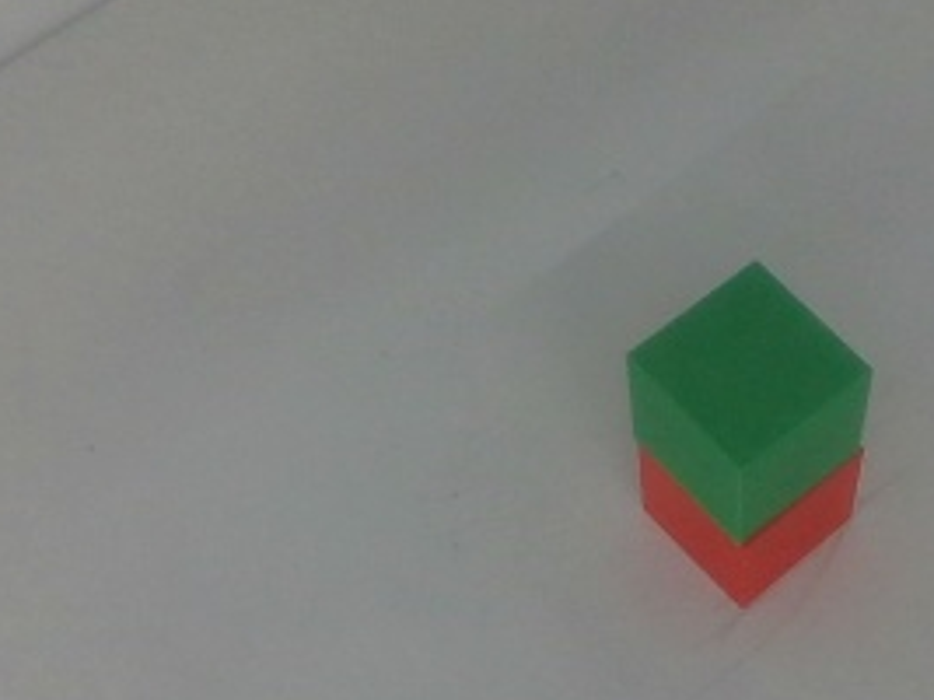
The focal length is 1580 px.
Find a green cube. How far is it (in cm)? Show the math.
Position in the image: (750, 383)
Edges: (674, 320), (821, 475)
Apparent size = √((821 − 674)² + (475 − 320)²) = 214 px
Physical size ≈ 6.2 cm
Distance = focal length × physical size ÷ apparent size = 1580 × 6.2 ÷ 214 = 45.8 cm
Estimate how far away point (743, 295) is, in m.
0.436
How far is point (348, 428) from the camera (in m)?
0.562
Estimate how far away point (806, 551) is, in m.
0.516
